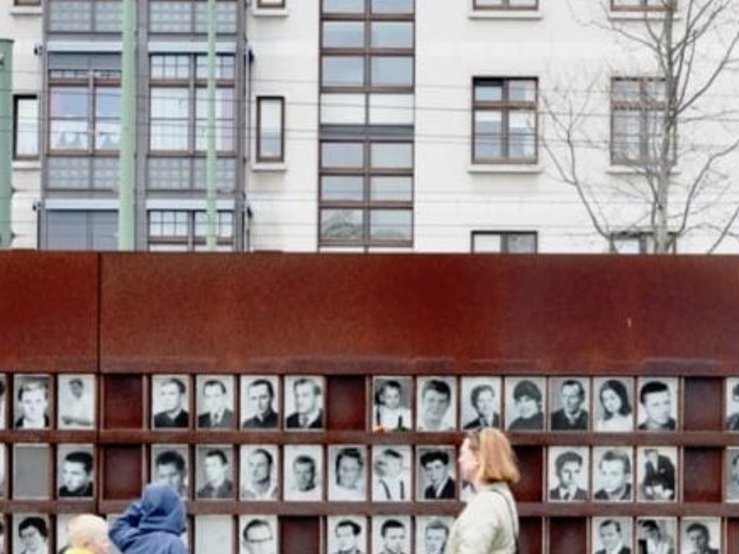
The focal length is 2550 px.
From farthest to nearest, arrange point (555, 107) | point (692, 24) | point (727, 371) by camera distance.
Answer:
point (555, 107) > point (692, 24) > point (727, 371)

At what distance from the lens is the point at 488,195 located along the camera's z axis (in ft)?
186

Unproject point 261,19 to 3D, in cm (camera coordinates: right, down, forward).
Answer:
(-238, -572, 5689)

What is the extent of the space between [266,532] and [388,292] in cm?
134

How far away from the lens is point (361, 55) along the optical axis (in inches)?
2253

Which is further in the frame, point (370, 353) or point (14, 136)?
point (14, 136)

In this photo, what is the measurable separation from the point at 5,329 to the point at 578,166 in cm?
4335

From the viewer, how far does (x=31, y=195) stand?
5689 centimetres

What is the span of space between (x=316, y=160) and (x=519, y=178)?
14.9 feet

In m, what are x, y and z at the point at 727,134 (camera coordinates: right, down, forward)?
(7.98, -3.18, 56.47)

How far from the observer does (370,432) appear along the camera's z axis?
499 inches

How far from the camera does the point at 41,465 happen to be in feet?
42.2

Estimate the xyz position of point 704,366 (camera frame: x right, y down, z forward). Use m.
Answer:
(1.66, 0.45, 12.60)

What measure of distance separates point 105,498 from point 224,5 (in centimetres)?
4435

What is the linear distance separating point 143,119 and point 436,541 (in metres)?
44.0

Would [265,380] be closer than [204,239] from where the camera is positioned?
Yes

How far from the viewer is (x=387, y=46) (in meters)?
57.2

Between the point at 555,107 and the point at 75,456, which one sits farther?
the point at 555,107

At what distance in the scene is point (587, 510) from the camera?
12.6 metres

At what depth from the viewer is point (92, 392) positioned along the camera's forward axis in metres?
12.8

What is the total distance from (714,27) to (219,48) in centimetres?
1088

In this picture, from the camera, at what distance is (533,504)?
12.6m

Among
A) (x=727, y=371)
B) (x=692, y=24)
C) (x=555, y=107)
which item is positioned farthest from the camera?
(x=555, y=107)
